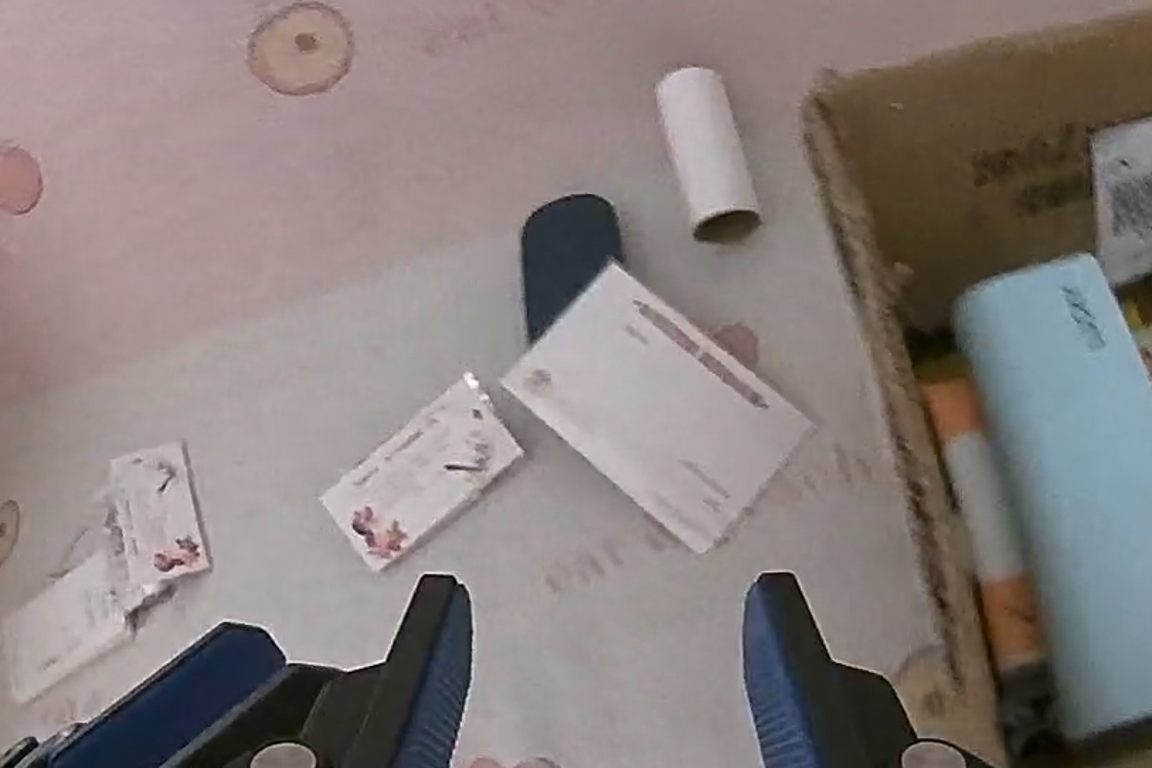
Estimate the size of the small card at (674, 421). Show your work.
Real size ≈ 13.9 cm
Opposite edges: (555, 321), (759, 492)
Size in pixels = √((759 − 555)² + (492 − 321)²) = 266 px
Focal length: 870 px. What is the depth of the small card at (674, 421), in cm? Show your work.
Distance from the camera = focal length × real size / size in pixels = 870 × 13.9 / 266 = 45.5 cm
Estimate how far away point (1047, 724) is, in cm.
22.7
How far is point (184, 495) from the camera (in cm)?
54.1
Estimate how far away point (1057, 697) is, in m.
0.217
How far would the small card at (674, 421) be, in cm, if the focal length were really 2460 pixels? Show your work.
Distance from the camera = focal length × real size / size in pixels = 2460 × 13.9 / 266 = 128.5 cm
